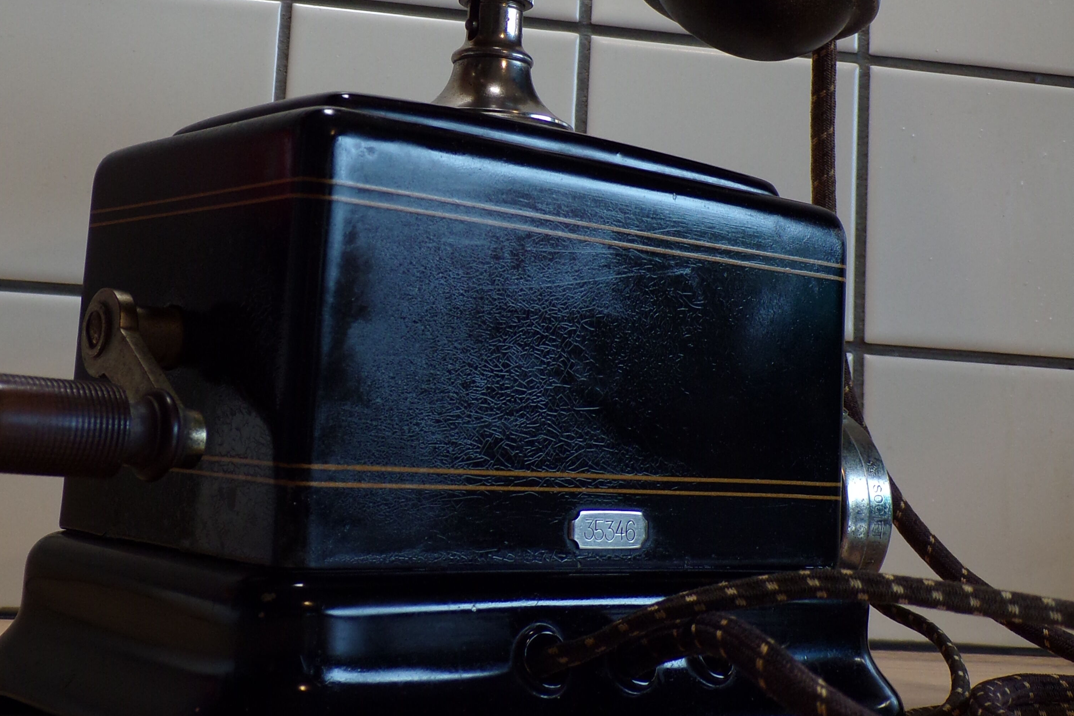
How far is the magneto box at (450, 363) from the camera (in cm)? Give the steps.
Edges: (85, 294), (845, 309)
Real size ≈ 19.4 cm
Size in the image = √((845 − 85)² + (309 − 294)²) = 760 px
Focal length ≈ 1520 px
Distance from the camera = focal length × real size / size in the image = 1520 × 19.4 / 760 = 38.8 cm
